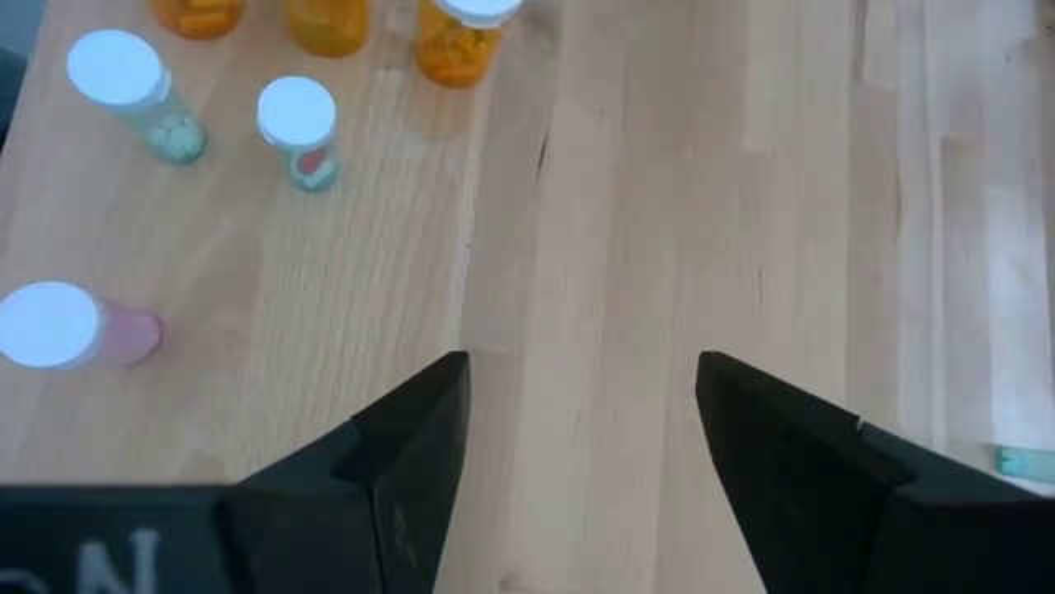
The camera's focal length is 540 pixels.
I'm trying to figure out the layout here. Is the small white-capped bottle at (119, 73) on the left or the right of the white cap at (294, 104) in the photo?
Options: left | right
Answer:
left
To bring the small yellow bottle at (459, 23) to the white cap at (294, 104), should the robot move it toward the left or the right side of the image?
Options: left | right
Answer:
left
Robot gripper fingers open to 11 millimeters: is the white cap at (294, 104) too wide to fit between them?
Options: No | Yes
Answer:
Yes
